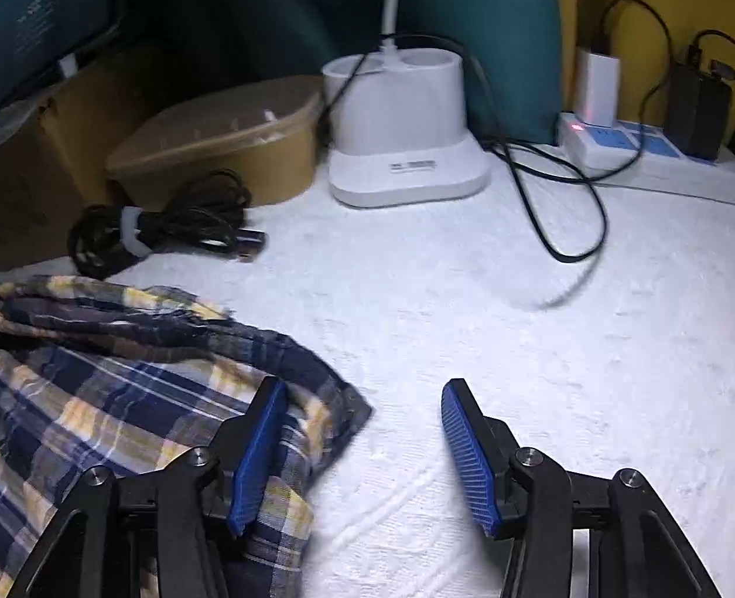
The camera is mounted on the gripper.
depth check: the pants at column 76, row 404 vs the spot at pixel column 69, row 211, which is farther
The spot at pixel column 69, row 211

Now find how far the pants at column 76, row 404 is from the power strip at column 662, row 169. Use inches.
13.6 in

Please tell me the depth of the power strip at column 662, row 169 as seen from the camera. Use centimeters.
17.5 cm

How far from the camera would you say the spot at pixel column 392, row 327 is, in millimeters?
151 mm

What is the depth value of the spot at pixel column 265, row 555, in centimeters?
7.3 cm

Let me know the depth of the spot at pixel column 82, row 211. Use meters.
0.198 m

